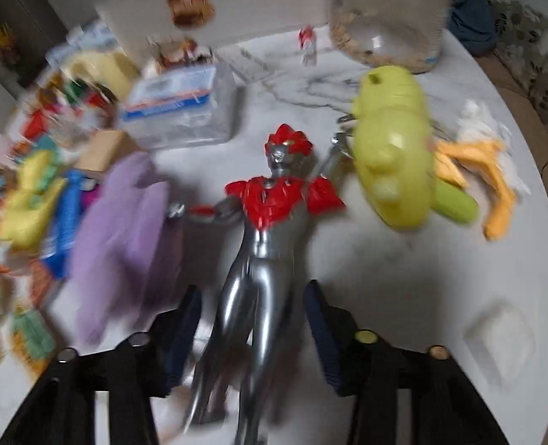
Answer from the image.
Has pixel x=237, y=352 got more than 300 millimetres of space between it and the camera?
A. Yes
B. No
B
Can you tell how far pixel x=200, y=342 is from the camera?
A. 374 millimetres
B. 126 millimetres
C. 217 millimetres
B
Which one is farther, camera-wise: pixel x=259, y=305 or pixel x=87, y=183?
A. pixel x=259, y=305
B. pixel x=87, y=183
B
I need to know which of pixel x=367, y=242 and pixel x=127, y=182 is farther from the camera.
A. pixel x=367, y=242
B. pixel x=127, y=182
A
I want to know how far pixel x=367, y=242 is from pixel x=200, y=342.
A. 107 millimetres
B. 74 millimetres
A
